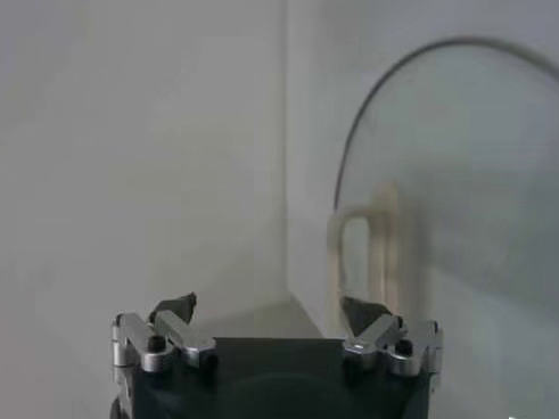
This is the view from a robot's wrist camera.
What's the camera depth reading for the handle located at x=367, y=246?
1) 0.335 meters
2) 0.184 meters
1
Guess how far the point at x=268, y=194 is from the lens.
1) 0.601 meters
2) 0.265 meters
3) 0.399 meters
1
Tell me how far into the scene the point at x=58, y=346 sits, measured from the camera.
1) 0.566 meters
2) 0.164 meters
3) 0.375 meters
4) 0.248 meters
1
